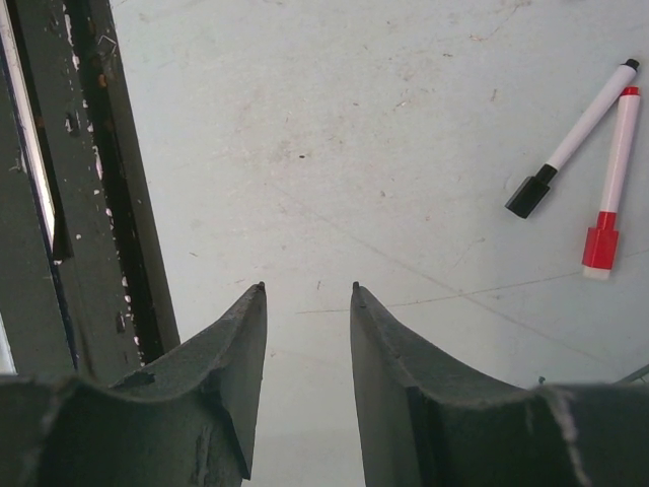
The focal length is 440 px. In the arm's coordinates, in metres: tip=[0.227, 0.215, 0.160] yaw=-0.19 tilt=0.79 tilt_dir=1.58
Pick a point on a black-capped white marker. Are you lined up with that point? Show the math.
Black-capped white marker: pixel (527, 197)
Where the gripper would land if lowered straight down: (350, 242)
Error right in the image ≈ 0.106 m
Error up in the image ≈ 0.032 m
Image right, in the arm's axes = (cos(yaw), sin(yaw)) = (cos(-0.19), sin(-0.19)) = (0.982, -0.189)
Image up, in the arm's axes = (-sin(yaw), cos(yaw)) = (0.189, 0.982)
Move = error right * image right + error up * image up = 0.106 * (0.982, -0.189) + 0.032 * (0.189, 0.982) = (0.110, 0.011) m
Target = tip + move = (0.227, 0.215) + (0.110, 0.011) = (0.337, 0.226) m
Distance to move = sqrt(0.110^2 + 0.011^2) = 0.111 m
Lined up (within 0.02 m)? 0.111 >= 0.02, so no
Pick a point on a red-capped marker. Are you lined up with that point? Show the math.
Red-capped marker: pixel (602, 238)
Where the gripper would land if lowered straight down: (350, 242)
Error right in the image ≈ 0.149 m
Error up in the image ≈ 0.007 m
Image right, in the arm's axes = (cos(yaw), sin(yaw)) = (cos(-0.19), sin(-0.19)) = (0.982, -0.189)
Image up, in the arm's axes = (-sin(yaw), cos(yaw)) = (0.189, 0.982)
Move = error right * image right + error up * image up = 0.149 * (0.982, -0.189) + 0.007 * (0.189, 0.982) = (0.148, -0.021) m
Target = tip + move = (0.227, 0.215) + (0.148, -0.021) = (0.375, 0.194) m
Distance to move = sqrt(0.148^2 + (-0.021)^2) = 0.149 m
Lined up (within 0.02 m)? 0.149 >= 0.02, so no
